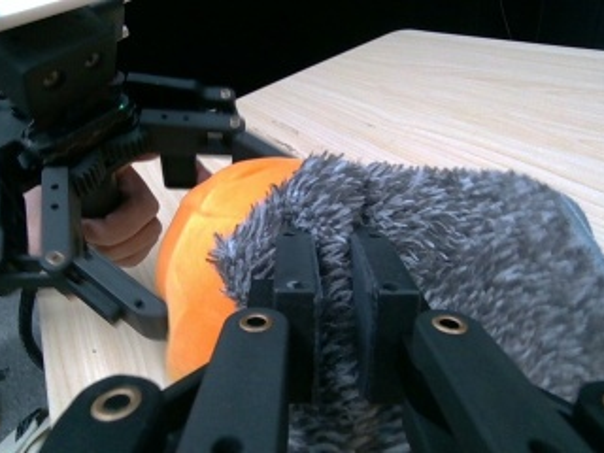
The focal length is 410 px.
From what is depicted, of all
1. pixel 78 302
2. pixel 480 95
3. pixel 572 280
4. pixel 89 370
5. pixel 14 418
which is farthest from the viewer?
pixel 14 418

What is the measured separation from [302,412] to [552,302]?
6.4 cm

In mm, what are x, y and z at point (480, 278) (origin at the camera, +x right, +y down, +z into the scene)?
(43, 12, 100)

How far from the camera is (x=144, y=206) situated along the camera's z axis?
0.221m

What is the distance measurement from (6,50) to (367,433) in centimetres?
18.0

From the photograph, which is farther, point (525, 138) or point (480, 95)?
point (480, 95)

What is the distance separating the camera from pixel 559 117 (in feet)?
1.198

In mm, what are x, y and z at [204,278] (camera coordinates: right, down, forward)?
(-27, 14, 113)

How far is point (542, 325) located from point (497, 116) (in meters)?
0.343

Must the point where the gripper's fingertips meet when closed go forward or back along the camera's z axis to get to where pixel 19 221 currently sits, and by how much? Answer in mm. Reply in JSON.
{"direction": "forward", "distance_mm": 44}

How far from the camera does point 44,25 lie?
161mm

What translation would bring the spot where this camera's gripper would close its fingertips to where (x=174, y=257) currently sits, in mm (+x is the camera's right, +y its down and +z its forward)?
(-43, 3, 11)

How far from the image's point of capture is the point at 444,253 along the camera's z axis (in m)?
0.104

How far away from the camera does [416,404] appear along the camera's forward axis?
0.220 ft

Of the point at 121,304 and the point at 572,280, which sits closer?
the point at 572,280

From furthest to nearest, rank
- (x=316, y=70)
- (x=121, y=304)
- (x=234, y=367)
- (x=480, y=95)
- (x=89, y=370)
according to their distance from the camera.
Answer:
(x=316, y=70)
(x=480, y=95)
(x=89, y=370)
(x=121, y=304)
(x=234, y=367)

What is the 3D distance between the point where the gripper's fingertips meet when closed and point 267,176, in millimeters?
47

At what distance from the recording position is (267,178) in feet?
0.484

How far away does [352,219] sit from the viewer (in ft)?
0.334

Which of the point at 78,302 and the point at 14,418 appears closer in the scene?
the point at 78,302

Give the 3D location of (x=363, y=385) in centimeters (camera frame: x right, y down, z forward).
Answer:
(1.2, 3.1, 8.0)

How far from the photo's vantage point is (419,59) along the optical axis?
548mm

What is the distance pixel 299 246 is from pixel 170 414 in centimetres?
4.1

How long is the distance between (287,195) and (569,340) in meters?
0.076

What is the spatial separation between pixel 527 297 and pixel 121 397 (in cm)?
9.0

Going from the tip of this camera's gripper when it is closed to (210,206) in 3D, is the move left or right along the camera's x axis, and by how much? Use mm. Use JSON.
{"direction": "left", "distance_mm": 33}

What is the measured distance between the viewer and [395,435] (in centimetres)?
8.7
